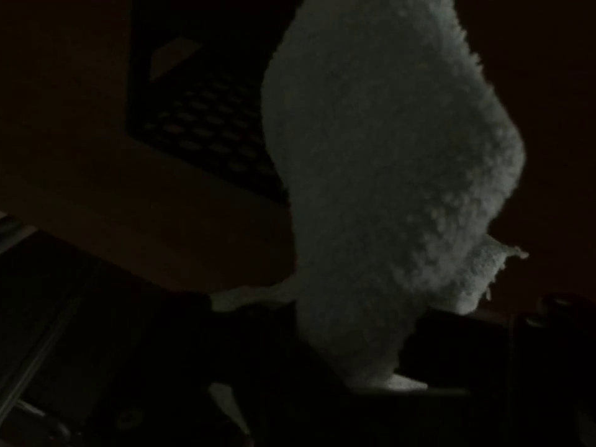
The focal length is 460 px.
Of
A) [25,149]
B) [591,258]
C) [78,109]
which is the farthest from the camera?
[25,149]

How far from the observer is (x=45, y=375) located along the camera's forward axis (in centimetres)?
91.8

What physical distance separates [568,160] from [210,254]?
33.5 cm

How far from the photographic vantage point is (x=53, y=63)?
0.402 metres

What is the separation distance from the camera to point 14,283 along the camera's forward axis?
0.995m

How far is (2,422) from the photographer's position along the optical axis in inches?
33.33

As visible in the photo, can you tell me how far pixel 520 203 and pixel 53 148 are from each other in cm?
44.4

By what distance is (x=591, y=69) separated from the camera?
29.4 cm

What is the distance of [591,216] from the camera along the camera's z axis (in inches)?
13.72

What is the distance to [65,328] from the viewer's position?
3.202 feet

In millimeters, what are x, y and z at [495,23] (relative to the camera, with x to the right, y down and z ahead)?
(121, -123, 293)

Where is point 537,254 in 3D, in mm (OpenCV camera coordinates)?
(191, 25, 381)

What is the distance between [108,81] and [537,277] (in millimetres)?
405

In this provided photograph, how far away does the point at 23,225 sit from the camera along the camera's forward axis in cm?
106.6

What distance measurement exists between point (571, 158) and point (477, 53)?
0.099m

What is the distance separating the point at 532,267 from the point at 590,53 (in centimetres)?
17.1

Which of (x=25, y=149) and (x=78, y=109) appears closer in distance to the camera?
(x=78, y=109)

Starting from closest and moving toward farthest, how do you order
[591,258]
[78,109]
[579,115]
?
[579,115], [591,258], [78,109]

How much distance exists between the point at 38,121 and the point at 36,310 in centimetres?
68.4

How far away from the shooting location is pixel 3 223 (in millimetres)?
1030

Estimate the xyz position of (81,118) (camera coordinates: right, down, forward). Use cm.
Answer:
(-21.2, -10.3, 43.1)

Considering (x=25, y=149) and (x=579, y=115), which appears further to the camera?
(x=25, y=149)

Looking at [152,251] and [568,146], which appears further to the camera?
[152,251]
